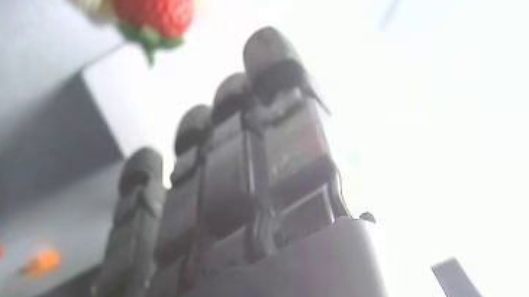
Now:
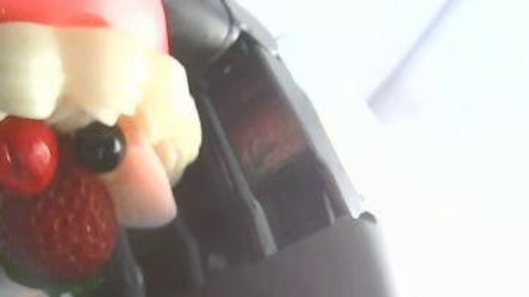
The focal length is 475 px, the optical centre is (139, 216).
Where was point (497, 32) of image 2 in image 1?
out of view
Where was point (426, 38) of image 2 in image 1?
out of view
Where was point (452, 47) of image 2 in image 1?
out of view
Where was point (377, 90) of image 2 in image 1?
[379, 22]
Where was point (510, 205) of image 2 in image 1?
[510, 125]
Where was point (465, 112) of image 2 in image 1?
[464, 35]
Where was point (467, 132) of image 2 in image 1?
[466, 56]
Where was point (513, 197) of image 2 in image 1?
[512, 117]
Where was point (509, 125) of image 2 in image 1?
[506, 43]
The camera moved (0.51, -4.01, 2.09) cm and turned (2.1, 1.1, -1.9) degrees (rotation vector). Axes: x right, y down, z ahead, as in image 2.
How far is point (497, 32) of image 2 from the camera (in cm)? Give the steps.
In image 1: out of view, so can't triangulate
Depth by eye ≈ 29.4 cm
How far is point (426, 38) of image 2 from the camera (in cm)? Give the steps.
In image 1: out of view, so can't triangulate
Depth by eye ≈ 33.7 cm
